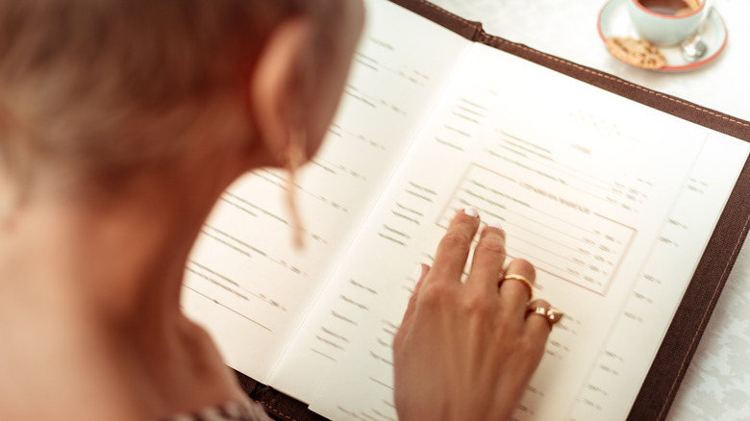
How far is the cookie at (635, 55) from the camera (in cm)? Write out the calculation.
Edges: (604, 44), (666, 60)
Real span: about 6.5 cm
Apparent span = sqrt((666 - 604)^2 + (60 - 44)^2) = 64 px
Focal length: about 670 px
Distance = focal length * real span / apparent span = 670 * 6.5 / 64 = 68.0 cm
